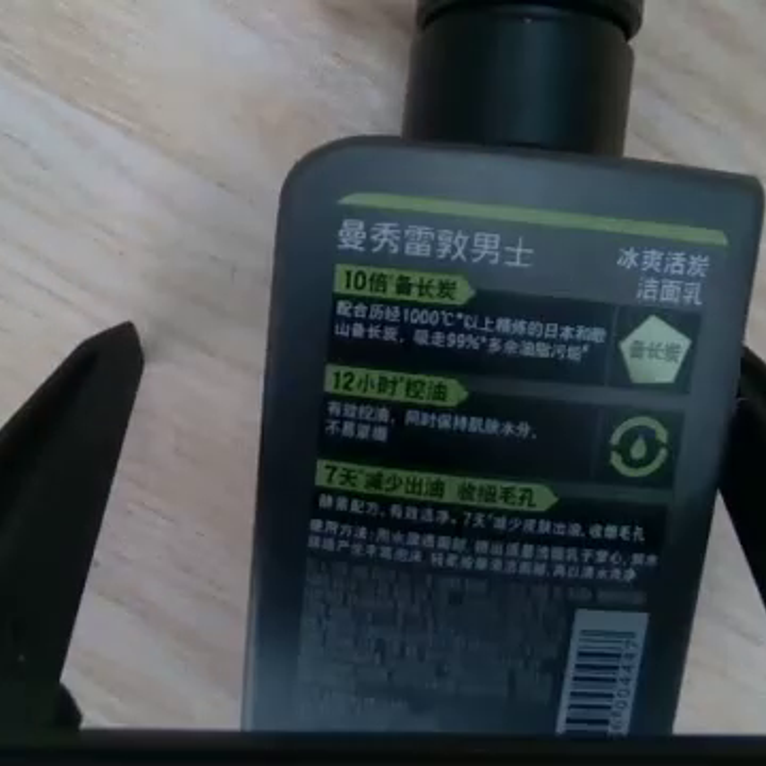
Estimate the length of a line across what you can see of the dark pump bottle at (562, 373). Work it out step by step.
True span ≈ 5.9 cm
Endpoints: (270, 350), (732, 387)
Span in pixels = √((732 - 270)² + (387 - 350)²) = 463 px
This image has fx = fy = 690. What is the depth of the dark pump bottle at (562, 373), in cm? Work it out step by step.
Depth = focal length × true span / span in pixels = 690 × 5.9 / 463 = 8.8 cm
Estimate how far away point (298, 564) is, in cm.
9.2
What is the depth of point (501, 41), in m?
0.089
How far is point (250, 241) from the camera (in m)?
0.132
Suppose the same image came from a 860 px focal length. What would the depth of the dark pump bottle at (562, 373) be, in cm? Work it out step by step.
Depth = focal length × true span / span in pixels = 860 × 5.9 / 463 = 11.0 cm
